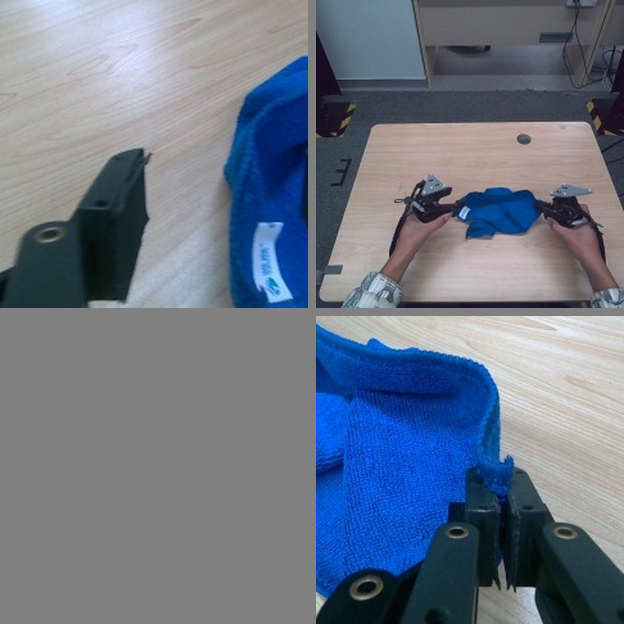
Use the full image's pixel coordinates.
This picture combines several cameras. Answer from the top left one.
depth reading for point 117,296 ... 0.079 m
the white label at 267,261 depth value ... 0.149 m
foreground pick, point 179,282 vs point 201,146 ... point 179,282
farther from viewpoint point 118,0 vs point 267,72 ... point 118,0
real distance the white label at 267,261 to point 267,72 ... 0.156 m
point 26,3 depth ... 0.311 m
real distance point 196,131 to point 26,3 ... 0.210 m
